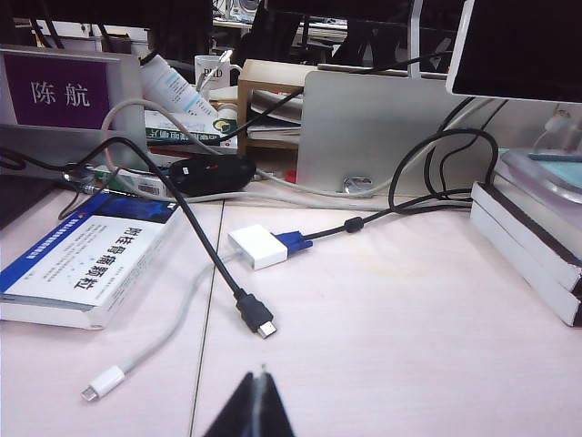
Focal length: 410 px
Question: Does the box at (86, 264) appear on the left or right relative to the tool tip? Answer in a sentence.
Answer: To reach the box at (86, 264), the hand has to go left.

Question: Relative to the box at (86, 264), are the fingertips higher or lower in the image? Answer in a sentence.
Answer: The fingertips are lower in the image.

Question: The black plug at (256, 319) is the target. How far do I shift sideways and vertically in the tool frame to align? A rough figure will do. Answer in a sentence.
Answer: It's 3 cm to the left and 15 cm down in the gripper's frame.

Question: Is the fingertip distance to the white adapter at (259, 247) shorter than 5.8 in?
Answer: No.

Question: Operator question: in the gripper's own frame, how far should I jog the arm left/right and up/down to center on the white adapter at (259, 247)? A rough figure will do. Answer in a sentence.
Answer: It's 3 cm to the left and 15 cm down in the gripper's frame.

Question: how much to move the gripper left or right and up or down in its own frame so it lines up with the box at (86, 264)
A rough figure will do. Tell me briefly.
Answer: Shift 17 cm to the left and 13 cm down.

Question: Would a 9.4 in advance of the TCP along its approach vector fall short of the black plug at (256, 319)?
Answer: No.

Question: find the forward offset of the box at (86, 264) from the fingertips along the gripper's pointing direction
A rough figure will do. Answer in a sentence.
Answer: The along-axis distance from the fingertips to the box at (86, 264) works out to 23 cm.

